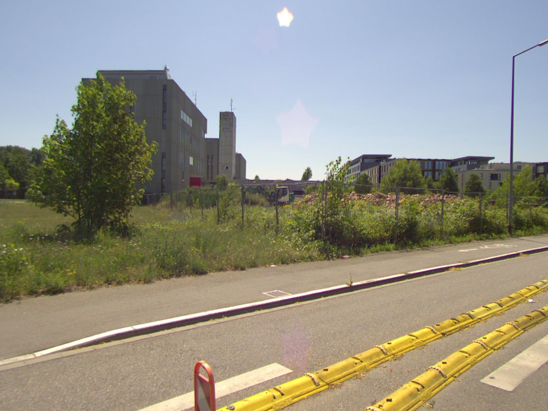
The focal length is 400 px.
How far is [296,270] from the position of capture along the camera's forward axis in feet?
27.9

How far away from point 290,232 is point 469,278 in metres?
5.97

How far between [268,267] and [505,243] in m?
11.1

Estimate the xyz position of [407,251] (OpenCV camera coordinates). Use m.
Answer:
(3.98, 1.32, 12.14)

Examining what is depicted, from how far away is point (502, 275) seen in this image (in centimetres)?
903

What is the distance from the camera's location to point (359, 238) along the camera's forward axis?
12.5m

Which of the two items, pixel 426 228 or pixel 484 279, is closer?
pixel 484 279

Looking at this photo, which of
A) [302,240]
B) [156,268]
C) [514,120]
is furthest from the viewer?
[514,120]

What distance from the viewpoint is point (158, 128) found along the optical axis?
76.9 meters

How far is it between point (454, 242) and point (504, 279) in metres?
7.09

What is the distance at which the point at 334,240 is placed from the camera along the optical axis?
1145cm

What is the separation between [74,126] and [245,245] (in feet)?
21.1

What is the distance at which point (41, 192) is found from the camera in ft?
42.0

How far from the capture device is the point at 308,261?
9633 mm

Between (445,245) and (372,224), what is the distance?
2.84m

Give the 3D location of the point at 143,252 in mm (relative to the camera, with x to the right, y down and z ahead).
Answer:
(-2683, 930, 8251)

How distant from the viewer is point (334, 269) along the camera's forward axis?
28.7ft

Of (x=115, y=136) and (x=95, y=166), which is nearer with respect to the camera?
(x=95, y=166)

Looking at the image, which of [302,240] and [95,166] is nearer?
[302,240]

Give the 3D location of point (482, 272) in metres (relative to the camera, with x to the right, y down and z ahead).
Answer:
(4.75, 1.47, 9.28)

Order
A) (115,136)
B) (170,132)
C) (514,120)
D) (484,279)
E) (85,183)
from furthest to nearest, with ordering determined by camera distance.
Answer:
(170,132)
(514,120)
(115,136)
(85,183)
(484,279)

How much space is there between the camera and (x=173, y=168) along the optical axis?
257ft

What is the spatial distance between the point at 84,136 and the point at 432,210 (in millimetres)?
14937
